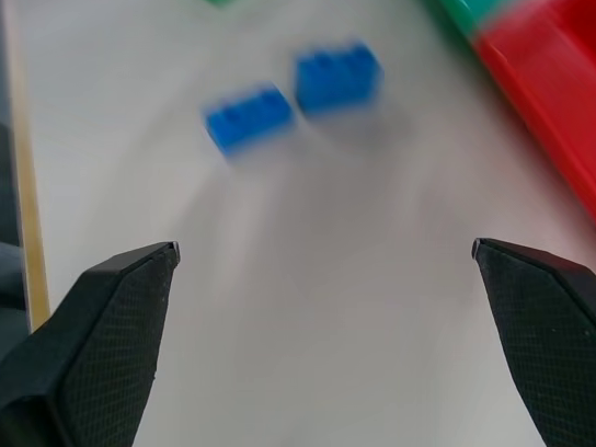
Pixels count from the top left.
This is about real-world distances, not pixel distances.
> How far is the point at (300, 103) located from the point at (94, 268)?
14 cm
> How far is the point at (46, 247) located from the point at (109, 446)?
12 cm
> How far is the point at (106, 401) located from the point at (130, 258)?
3 cm
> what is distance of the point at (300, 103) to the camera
20 cm
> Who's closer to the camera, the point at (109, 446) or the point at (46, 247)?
the point at (109, 446)
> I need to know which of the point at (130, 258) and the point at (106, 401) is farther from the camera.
the point at (130, 258)
